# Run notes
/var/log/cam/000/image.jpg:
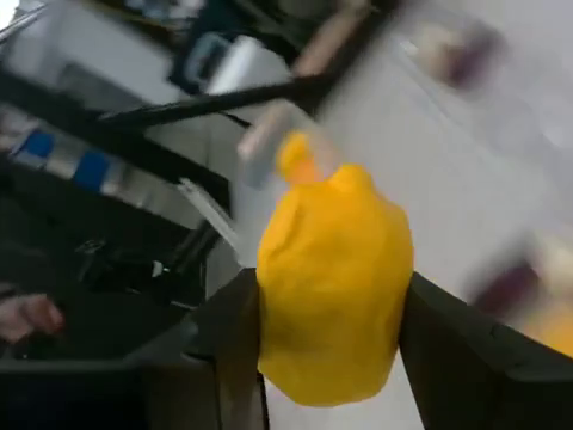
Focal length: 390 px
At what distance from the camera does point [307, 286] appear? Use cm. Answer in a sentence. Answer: Its depth is about 8.9 cm.
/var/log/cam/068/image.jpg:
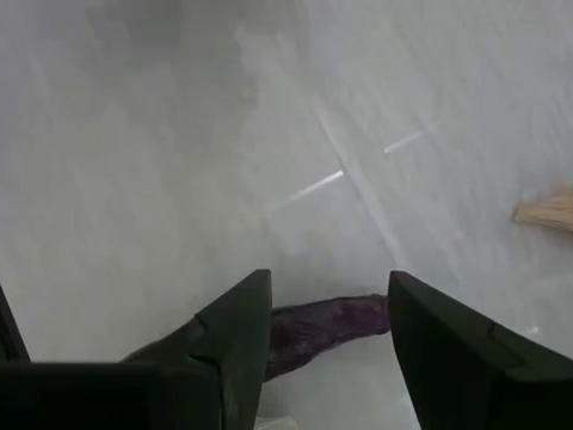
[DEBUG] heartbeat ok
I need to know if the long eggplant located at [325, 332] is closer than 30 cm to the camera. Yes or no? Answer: yes
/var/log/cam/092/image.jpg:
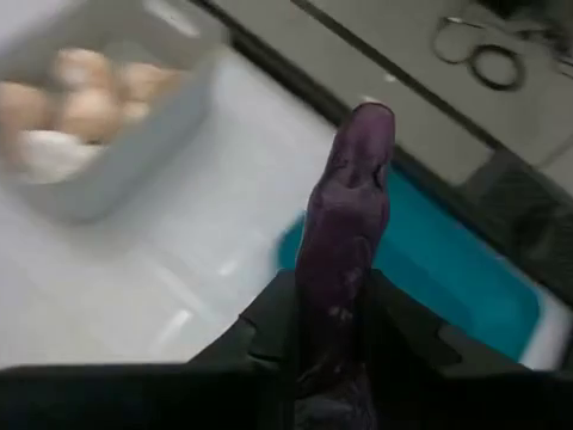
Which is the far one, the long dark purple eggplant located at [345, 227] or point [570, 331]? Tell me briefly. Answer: Point [570, 331].
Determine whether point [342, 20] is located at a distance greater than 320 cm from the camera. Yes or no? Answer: no
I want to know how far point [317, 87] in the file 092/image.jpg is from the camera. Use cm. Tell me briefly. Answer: Approximately 39.8 cm.
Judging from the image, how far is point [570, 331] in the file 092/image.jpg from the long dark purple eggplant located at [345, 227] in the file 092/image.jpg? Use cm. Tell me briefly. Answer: Straight line: 38.0 cm.
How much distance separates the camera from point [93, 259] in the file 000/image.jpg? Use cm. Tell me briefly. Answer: Somewhere near 65.0 cm.
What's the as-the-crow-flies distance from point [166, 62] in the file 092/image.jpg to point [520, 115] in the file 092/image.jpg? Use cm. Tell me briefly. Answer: Estimated: 166.1 cm.
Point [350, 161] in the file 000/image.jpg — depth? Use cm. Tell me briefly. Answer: 43.2 cm, roughly.
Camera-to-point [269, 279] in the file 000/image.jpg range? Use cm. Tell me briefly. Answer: Roughly 9.2 cm.
